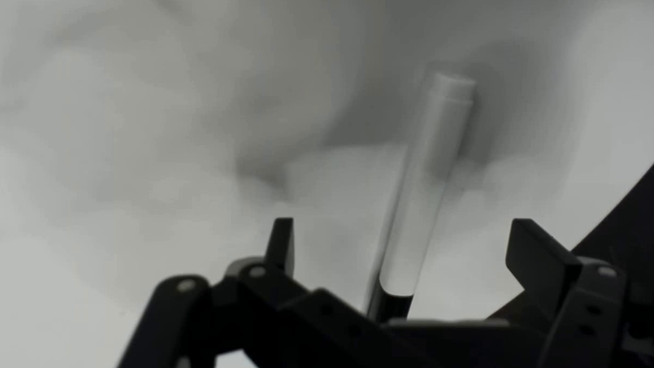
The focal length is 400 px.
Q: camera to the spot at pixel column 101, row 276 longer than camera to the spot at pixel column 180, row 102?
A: yes
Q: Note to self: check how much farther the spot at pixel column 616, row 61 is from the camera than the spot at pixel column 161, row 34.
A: 2.3 centimeters
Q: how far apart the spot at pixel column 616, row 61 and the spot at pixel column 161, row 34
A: 18.7 centimeters
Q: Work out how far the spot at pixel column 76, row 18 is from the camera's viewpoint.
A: 14.3 centimeters
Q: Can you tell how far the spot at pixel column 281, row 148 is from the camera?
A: 17.5 centimeters
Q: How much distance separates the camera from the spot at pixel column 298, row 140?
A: 17.4 centimeters
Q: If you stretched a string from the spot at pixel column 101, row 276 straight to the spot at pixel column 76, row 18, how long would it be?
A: 12.1 centimeters
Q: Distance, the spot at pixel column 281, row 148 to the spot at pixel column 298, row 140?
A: 0.8 centimeters
